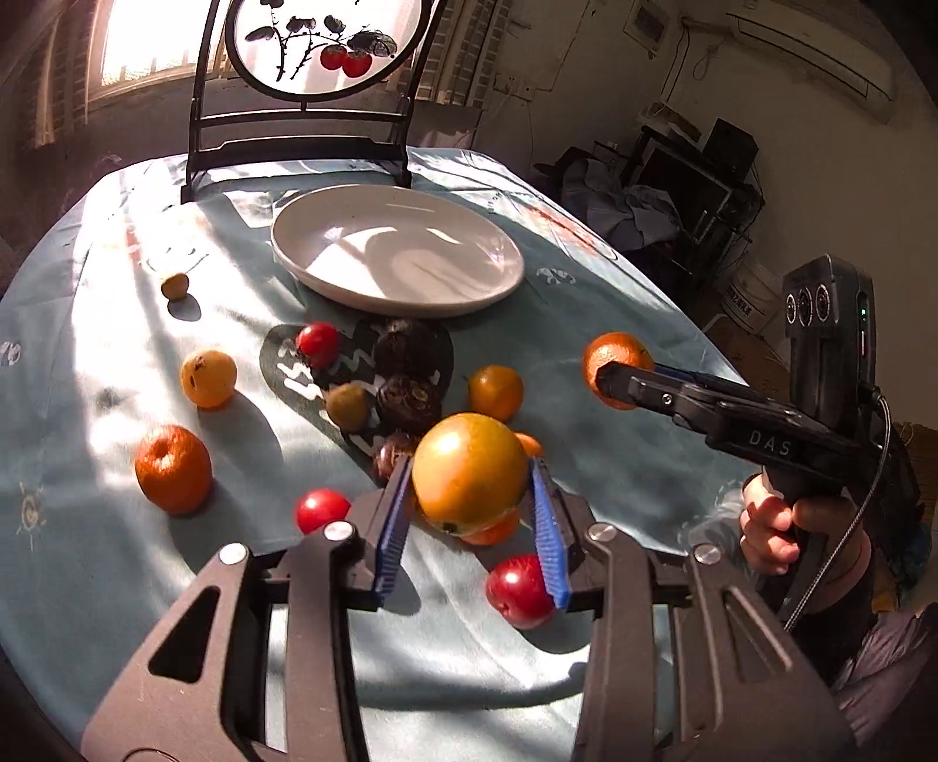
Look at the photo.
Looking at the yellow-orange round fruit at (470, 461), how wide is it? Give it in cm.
About 3.6 centimeters across.

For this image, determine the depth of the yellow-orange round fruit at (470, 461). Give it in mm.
I'd say 101 millimeters.

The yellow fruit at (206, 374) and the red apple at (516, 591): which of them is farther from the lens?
Farther: the yellow fruit

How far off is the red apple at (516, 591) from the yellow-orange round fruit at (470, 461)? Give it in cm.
Close to 8.7 centimeters.

